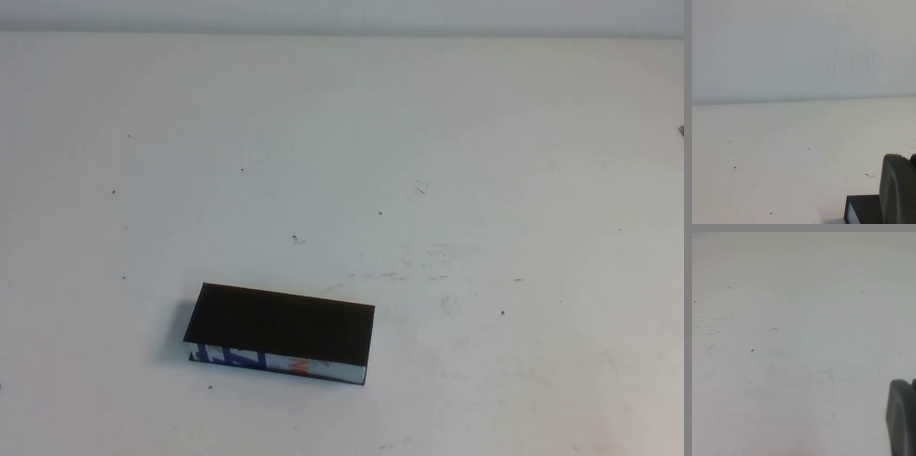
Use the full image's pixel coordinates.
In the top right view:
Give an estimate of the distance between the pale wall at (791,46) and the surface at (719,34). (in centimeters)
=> The 3D distance between the pale wall at (791,46) and the surface at (719,34) comes to 15.8 cm.
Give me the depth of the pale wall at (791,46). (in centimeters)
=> In this image, the depth of the pale wall at (791,46) is roughly 64.9 cm.
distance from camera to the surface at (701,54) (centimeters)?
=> Measured from the camera, the surface at (701,54) is 61.1 cm away.
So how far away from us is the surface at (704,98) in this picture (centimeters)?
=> The camera sees the surface at (704,98) at a depth of 66.0 cm.
